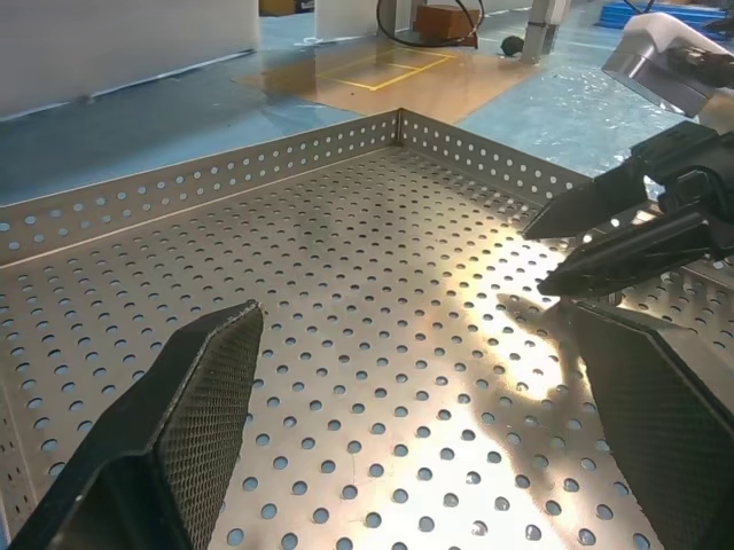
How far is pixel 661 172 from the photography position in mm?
225

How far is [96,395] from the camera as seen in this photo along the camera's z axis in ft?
0.73

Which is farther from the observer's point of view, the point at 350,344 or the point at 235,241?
the point at 235,241

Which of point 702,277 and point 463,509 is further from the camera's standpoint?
point 702,277

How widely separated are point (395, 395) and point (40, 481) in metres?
0.16

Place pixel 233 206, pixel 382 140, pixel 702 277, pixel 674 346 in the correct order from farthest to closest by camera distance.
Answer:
1. pixel 382 140
2. pixel 233 206
3. pixel 702 277
4. pixel 674 346

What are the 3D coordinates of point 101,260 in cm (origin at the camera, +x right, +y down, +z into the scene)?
(-18.6, -1.1, 31.0)

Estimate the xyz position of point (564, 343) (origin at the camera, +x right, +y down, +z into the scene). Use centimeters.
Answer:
(11.2, 3.8, 25.7)

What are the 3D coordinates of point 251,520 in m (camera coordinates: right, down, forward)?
(-0.046, 0.096, 0.175)

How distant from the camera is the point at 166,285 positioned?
0.29 m

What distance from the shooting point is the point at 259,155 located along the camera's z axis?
15.43 inches

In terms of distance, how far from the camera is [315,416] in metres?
0.21

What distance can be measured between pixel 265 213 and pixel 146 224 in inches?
3.64

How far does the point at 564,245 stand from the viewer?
1.113ft

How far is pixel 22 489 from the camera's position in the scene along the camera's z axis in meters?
0.18

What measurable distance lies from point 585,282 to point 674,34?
128 mm

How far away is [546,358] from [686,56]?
0.16 meters

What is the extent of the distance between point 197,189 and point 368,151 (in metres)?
0.18

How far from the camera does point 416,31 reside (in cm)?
103.9

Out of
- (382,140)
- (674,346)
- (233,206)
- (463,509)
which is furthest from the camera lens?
(382,140)

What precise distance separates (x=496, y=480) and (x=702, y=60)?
0.21 metres

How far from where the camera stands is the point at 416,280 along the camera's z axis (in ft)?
0.99

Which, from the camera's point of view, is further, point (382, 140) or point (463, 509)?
point (382, 140)
